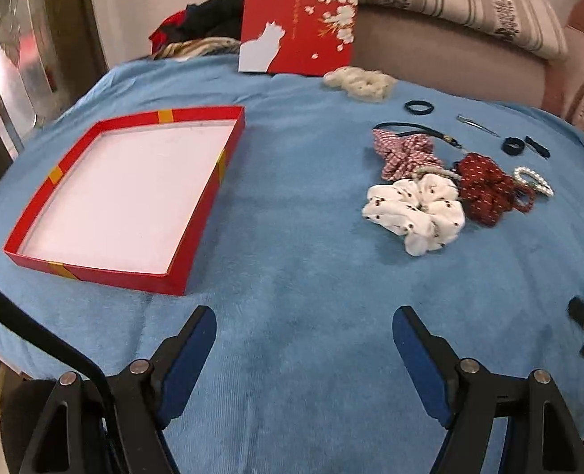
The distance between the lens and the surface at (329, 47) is 17.7 in.
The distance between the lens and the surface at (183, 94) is 17.4 in.
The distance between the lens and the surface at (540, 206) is 10.0 in.
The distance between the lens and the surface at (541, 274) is 7.5 in.
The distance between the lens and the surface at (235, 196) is 10.4 in.
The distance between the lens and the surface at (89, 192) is 10.6 in.
